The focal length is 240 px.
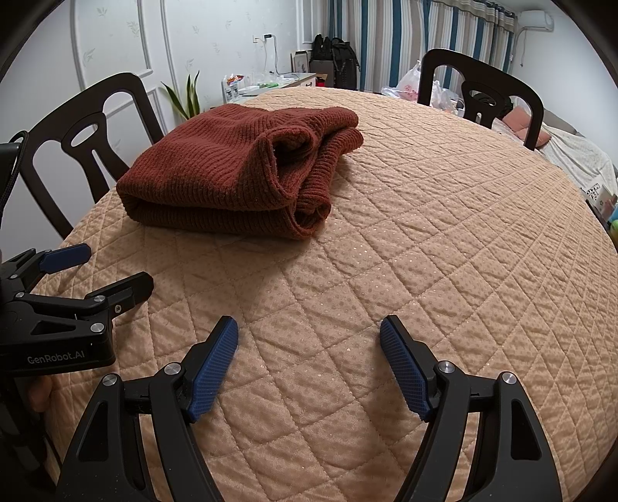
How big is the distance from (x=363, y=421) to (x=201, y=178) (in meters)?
0.153

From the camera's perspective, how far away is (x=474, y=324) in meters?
0.111

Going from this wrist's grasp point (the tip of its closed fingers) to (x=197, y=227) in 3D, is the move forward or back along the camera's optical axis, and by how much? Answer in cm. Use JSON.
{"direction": "forward", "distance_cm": 2.3}

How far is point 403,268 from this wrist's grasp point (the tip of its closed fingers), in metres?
0.066

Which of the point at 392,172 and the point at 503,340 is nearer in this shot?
the point at 503,340

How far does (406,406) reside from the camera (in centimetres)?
8.9

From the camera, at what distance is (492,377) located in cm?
9.0

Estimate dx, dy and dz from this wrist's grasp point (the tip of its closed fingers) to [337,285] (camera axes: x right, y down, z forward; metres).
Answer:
(0.016, -0.022, 0.003)

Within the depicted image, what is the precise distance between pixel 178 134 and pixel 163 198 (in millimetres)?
77

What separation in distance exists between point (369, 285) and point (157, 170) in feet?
0.531

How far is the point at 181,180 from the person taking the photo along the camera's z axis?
0.126 meters

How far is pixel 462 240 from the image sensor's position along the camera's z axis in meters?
0.152

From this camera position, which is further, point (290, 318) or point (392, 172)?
point (392, 172)

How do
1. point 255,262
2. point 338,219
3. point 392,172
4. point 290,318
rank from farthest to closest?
point 392,172 → point 338,219 → point 255,262 → point 290,318

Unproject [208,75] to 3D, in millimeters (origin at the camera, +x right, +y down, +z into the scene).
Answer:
(-726, -1363, 1248)

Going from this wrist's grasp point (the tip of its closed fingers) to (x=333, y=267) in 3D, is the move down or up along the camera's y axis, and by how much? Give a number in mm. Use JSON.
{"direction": "up", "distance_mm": 32}

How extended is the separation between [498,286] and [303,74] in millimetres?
2949

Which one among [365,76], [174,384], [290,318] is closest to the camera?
[174,384]

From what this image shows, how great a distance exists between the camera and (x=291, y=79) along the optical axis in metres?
1.819

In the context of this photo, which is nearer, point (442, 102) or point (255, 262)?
point (255, 262)

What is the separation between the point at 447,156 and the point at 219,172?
268mm

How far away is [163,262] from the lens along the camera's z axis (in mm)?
143

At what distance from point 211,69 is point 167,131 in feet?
2.067

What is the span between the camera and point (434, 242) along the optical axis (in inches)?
5.93

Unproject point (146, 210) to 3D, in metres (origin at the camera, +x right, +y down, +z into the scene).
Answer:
(-0.128, -0.039, 0.156)

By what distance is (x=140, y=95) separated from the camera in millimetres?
388

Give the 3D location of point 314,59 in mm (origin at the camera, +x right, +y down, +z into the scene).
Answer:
(119, -3006, 2625)
